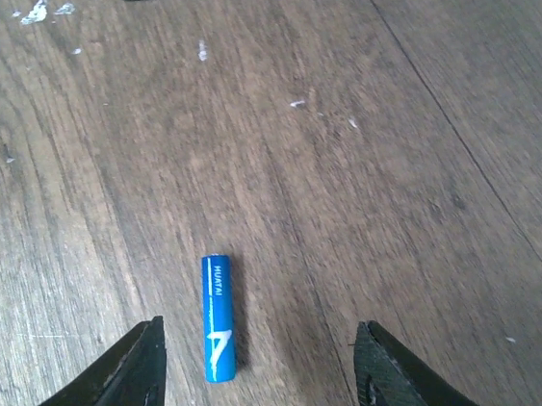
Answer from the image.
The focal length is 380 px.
To aim the TCP right at the blue battery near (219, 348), is that up or down in the image? Answer in a sentence.
=> In my own camera frame, to point at the blue battery I have to go down.
Along the approach axis, how far is the blue battery ahead of the jaws, in cm? Answer in a sentence.
=> Along where the gripper points, the separation between its tips and the blue battery is 2.3 cm.
Is the blue battery on the gripper's right or left side? Answer in a sentence.
=> Relative to the end effector, the blue battery falls on the left.
